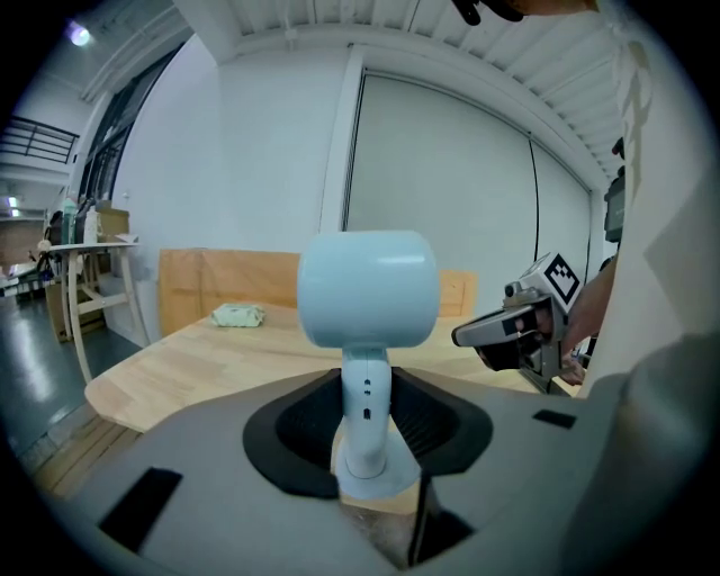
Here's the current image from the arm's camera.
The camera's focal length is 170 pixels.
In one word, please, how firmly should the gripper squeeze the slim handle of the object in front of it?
Gently
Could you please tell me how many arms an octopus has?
An octopus has eight arms.
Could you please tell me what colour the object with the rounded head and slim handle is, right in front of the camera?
Light blue
Looking at this photo, is point <383, 293> or point <363, 212> farther from where the picture was taken?
point <363, 212>
Out of point <276, 305> and point <421, 433>, which is closer in?
point <421, 433>
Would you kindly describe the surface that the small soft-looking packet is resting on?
It is resting on a light wooden tabletop.
